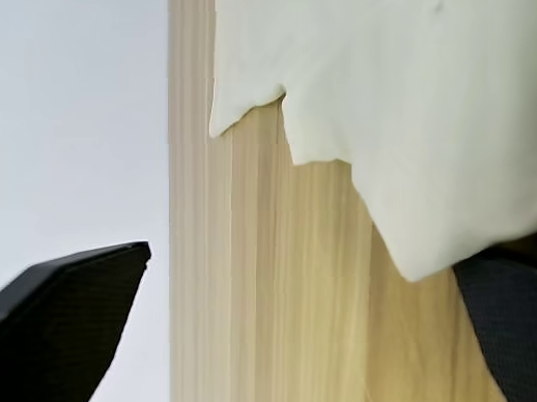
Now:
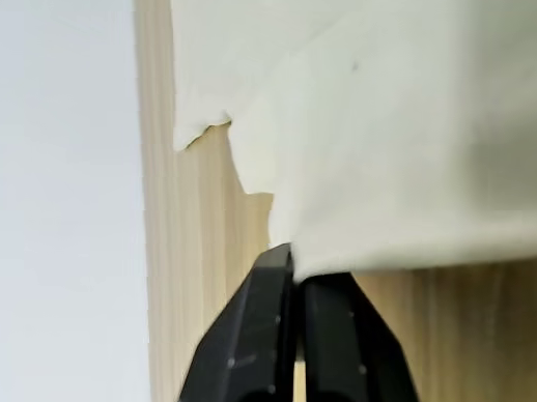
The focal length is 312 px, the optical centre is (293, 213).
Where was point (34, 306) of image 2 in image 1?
hidden
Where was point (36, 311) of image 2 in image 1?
hidden
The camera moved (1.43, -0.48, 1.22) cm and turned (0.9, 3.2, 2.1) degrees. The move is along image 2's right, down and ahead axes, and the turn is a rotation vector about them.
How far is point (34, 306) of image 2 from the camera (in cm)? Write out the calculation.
Match in image 1: hidden, so can't triangulate
Depth by eye ≈ 51.5 cm
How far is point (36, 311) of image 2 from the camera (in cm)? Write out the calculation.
Match in image 1: hidden, so can't triangulate
Depth by eye ≈ 51.6 cm
